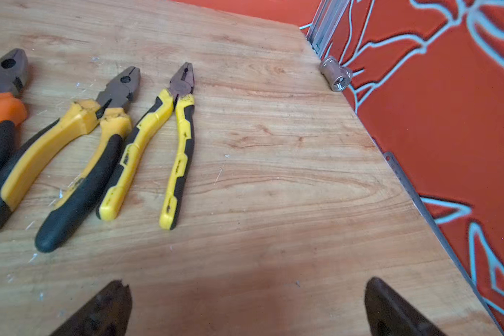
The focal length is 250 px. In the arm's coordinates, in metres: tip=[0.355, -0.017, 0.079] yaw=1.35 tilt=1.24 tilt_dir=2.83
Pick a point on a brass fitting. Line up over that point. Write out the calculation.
Brass fitting: pixel (337, 73)
Spot straight below the gripper: (217, 329)
Gap right in the picture ~ 0.141 m
Gap up in the picture ~ 0.287 m
Picture right, in the arm's axes = (cos(yaw), sin(yaw)) = (cos(1.35), sin(1.35)) = (0.219, 0.976)
Picture up, in the arm's axes = (-sin(yaw), cos(yaw)) = (-0.976, 0.219)
Move = gap right * picture right + gap up * picture up = 0.141 * (0.219, 0.976) + 0.287 * (-0.976, 0.219) = (-0.249, 0.200) m
New position = tip + move = (0.355, -0.017) + (-0.249, 0.200) = (0.106, 0.183) m
Length of the move = sqrt((-0.249)**2 + 0.200**2) = 0.319 m
Lined up before moving (within 0.02 m)? 0.319 >= 0.02, so no
